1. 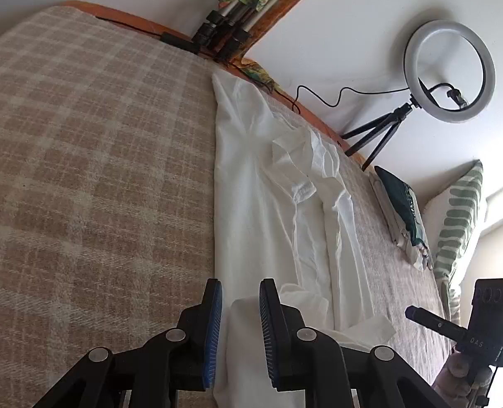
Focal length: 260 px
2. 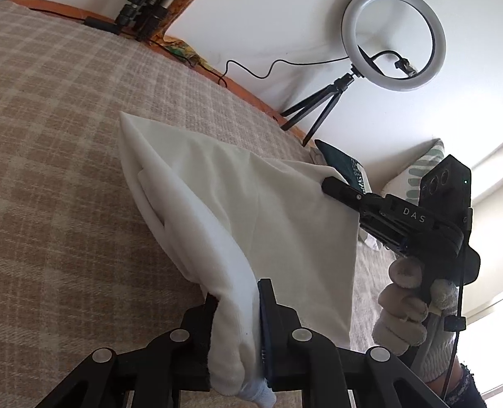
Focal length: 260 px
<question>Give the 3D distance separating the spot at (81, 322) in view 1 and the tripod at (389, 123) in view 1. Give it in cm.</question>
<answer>63.3</answer>
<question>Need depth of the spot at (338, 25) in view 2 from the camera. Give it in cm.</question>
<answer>43.3</answer>
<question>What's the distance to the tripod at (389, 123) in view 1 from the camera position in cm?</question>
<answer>51.1</answer>
